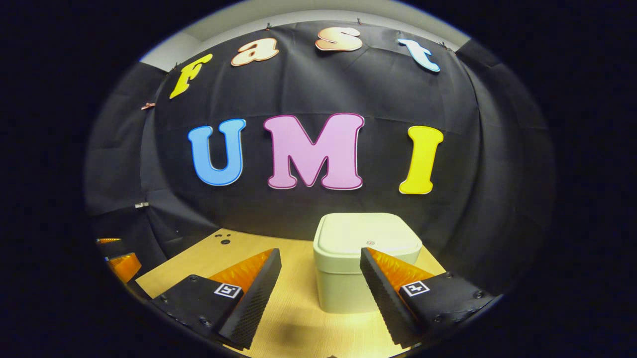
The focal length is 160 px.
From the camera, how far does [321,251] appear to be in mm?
242

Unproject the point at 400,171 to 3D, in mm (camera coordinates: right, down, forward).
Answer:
(301, -53, 532)

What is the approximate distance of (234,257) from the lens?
0.565m

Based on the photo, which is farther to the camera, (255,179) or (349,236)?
(255,179)

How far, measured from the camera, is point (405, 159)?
0.513 metres

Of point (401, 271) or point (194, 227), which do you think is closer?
point (401, 271)

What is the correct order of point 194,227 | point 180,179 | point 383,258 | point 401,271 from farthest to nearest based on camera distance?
point 194,227 > point 180,179 > point 383,258 > point 401,271

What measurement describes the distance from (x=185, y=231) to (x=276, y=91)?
3.389ft

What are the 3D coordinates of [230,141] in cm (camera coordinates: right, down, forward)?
(-34.2, -18.7, 54.4)

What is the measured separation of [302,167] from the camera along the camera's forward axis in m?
0.564

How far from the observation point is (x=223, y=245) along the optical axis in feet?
2.144

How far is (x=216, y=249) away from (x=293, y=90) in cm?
85.3

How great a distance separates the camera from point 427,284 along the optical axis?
0.057m

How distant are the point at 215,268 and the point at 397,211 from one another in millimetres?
796

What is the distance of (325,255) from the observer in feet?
0.748

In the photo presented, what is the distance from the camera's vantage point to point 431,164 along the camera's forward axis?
50.0 cm

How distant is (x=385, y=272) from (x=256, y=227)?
75.1 centimetres

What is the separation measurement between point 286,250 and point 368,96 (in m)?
0.774

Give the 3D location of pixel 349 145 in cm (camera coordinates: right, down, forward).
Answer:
(10.4, -14.7, 51.7)

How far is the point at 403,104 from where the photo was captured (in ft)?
1.445

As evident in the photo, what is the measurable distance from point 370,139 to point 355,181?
0.569 feet

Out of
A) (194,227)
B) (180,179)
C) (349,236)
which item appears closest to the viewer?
(349,236)

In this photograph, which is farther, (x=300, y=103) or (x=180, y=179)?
(x=180, y=179)
